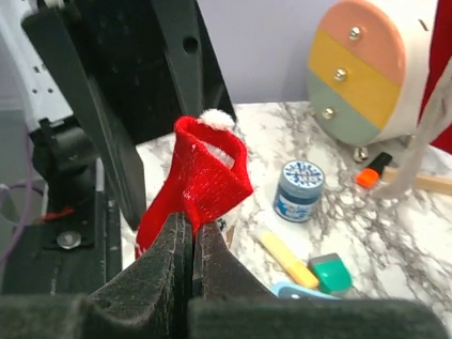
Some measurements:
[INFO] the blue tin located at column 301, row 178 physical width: 6.1 cm.
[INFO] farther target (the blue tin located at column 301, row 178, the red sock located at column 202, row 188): The blue tin.
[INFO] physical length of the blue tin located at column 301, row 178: 9.2 cm.
